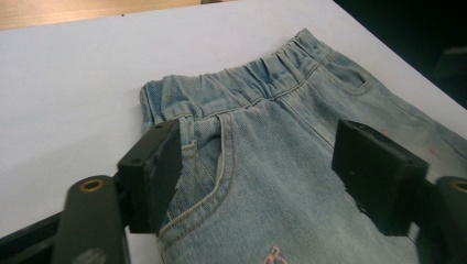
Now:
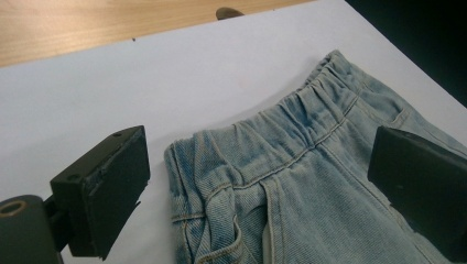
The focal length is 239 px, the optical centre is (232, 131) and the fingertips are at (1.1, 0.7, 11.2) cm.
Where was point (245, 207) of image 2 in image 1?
[202, 133]
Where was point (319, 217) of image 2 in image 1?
[272, 151]
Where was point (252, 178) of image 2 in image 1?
[210, 112]
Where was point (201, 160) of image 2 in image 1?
[167, 94]
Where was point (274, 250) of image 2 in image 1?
[224, 164]
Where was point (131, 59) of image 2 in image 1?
[119, 29]
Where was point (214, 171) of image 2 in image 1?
[178, 103]
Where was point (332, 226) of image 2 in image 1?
[282, 158]
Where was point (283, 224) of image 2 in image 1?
[235, 149]
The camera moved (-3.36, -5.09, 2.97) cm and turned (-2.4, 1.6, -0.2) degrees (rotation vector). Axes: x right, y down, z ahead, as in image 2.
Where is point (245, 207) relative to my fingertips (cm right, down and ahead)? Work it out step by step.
Same point in image 1: (202, 133)
Lens distortion: small
Corrected for the turn = (202, 133) rotated by (2.4, -1.6, 0.2) degrees = (195, 123)
Disparity in y = 123 - 207 = -84 px
Pixels from centre = 123 - 131 = -8 px
Depth = (focal length × move down - pixels from centre × move ahead) / disparity = (239 × (-5.09) - (-8) × 2.97) / (-84) = (-1216.51 - (-23.76)) / (-84) = -1192.75 / (-84) = 14.2 cm
Right of the camera = (x - centre x) × depth / focal length = (245 - 232) × 14.2 / 239 = 0.8 cm
Down from the camera = (y - centre y) × depth / focal length = (207 - 131) × 14.2 / 239 = 4.5 cm
From the fingertips = (right, down, depth) - fingertips = (0.8, 4.5, 14.2) - (1.1, 0.7, 11.2) = (-0.3, 3.8, 3.0) cm
Would closing now pinch that exact spot? no
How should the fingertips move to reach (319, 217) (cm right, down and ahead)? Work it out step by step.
Same point in image 1: (272, 151)
Lens distortion: small
Corrected for the turn = (272, 151) rotated by (2.4, -1.6, 0.2) degrees = (265, 141)
Disparity in y = 141 - 217 = -76 px
Pixels from centre = 141 - 131 = 10 px
Depth = (focal length × move down - pixels from centre × move ahead) / disparity = (239 × (-5.09) - 10 × 2.97) / (-76) = (-1216.51 - 29.7) / (-76) = -1246.21 / (-76) = 16.4 cm
Right of the camera = (x - centre x) × depth / focal length = (319 - 232) × 16.4 / 239 = 6.0 cm
Down from the camera = (y - centre y) × depth / focal length = (217 - 131) × 16.4 / 239 = 5.9 cm
From the fingertips = (right, down, depth) - fingertips = (6.0, 5.9, 16.4) - (1.1, 0.7, 11.2) = (4.9, 5.2, 5.2) cm
Would closing now pinch that exact spot? no
